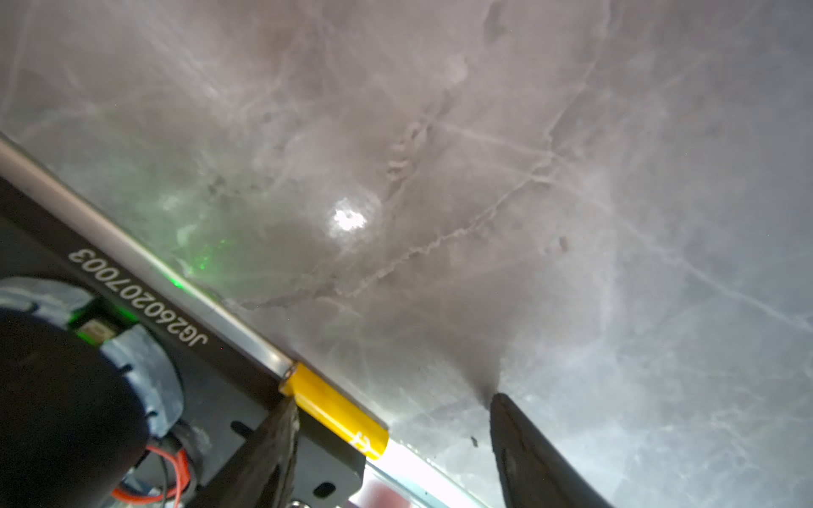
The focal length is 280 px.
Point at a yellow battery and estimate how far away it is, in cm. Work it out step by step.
Pixel: (317, 397)
Edge pixels: (288, 375), (383, 451)
Span in the image = √((383 − 288)² + (451 − 375)²) = 122 px
True span ≈ 4.3 cm
Distance = focal length × true span / span in the image = 280 × 4.3 / 122 = 9.9 cm
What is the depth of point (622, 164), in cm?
7.1
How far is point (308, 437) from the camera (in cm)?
10.0
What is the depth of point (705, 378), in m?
0.091
